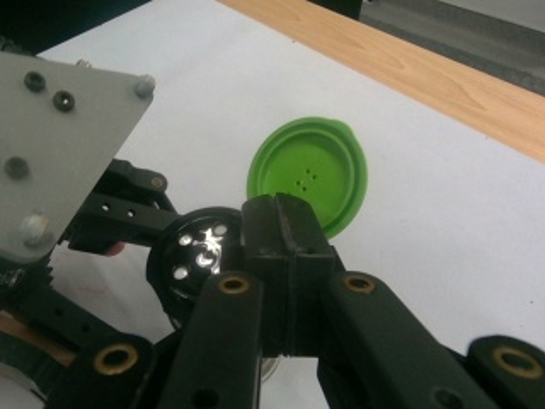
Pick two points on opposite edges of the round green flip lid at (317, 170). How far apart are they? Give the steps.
Real span ≈ 3.7 cm
Opposite edges: (262, 143), (364, 194)
Apparent span = √((364 - 262)² + (194 - 143)²) = 114 px
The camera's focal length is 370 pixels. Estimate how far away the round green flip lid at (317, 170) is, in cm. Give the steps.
Depth = focal length · real span / apparent span = 370 · 3.7 / 114 = 12.0 cm
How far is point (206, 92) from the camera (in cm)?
33.0
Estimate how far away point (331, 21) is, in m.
0.415
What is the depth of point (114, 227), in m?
0.140
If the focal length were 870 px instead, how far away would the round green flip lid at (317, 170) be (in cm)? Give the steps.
Depth = focal length · real span / apparent span = 870 · 3.7 / 114 = 28.2 cm
